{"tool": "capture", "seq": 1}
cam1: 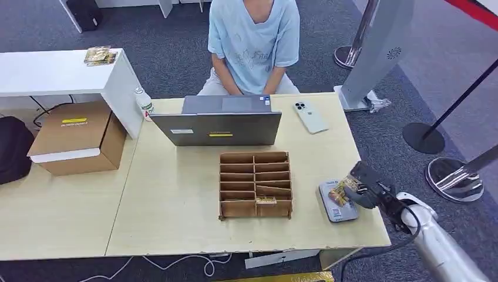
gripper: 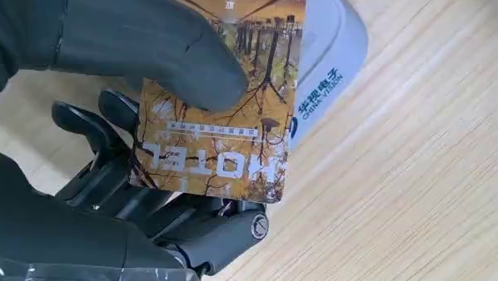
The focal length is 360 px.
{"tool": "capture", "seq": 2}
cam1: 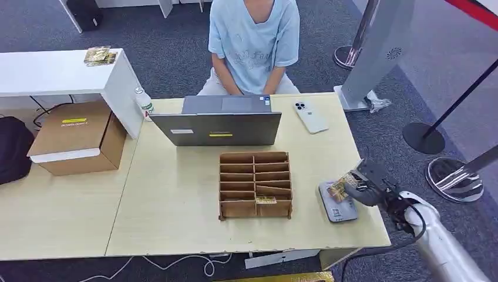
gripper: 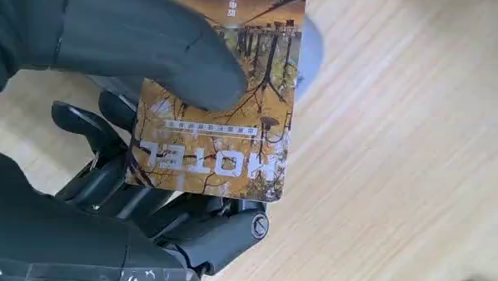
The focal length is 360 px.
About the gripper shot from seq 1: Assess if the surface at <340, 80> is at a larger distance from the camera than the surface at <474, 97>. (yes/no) no
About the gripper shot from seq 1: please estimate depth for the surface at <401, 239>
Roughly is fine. Estimated at 210mm.
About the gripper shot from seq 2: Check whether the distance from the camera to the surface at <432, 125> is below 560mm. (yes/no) yes
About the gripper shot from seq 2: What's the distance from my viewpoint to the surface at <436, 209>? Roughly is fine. Maybe 245mm.
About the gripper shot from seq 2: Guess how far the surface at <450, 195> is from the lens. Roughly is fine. About 245mm from the camera.
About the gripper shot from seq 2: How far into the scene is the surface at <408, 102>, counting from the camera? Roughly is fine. 219mm or so.
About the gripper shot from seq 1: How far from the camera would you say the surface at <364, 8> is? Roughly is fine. Somewhere near 168mm.
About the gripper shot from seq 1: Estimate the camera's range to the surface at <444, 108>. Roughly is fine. About 190mm.
